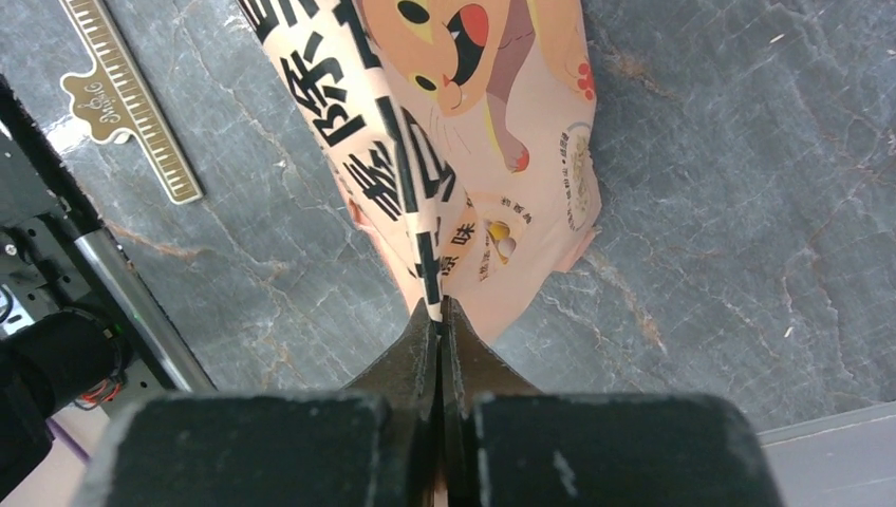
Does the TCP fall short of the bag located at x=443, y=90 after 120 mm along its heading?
no

